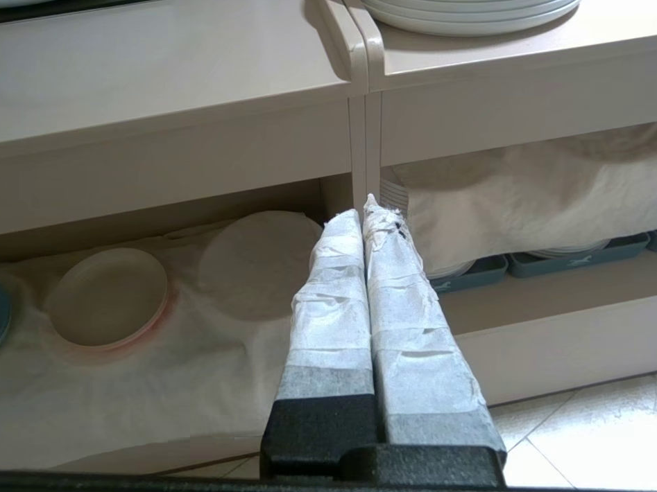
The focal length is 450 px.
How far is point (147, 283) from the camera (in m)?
0.77
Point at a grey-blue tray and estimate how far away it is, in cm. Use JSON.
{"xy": [528, 266], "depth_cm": 78.4}
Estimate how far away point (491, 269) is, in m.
0.77
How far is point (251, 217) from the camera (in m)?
0.85
